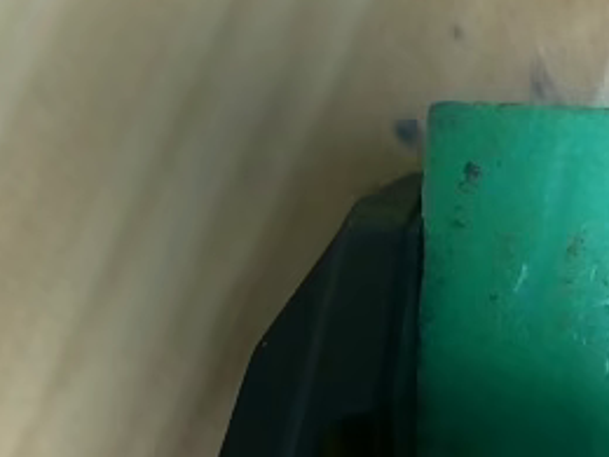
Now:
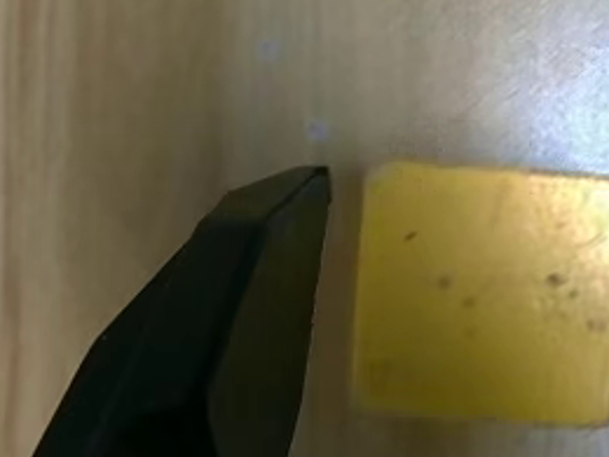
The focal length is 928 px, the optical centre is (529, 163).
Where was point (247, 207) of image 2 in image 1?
on the gripper
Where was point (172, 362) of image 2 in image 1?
on the gripper
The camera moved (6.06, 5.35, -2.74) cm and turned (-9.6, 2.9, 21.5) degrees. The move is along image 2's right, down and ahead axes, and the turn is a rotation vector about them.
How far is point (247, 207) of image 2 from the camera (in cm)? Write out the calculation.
Same point in image 1: it moves with the camera, so can't triangulate
Depth by eye ≈ 10.7 cm
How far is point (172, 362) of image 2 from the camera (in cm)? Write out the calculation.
Same point in image 1: it moves with the camera, so can't triangulate
Depth by eye ≈ 8.1 cm
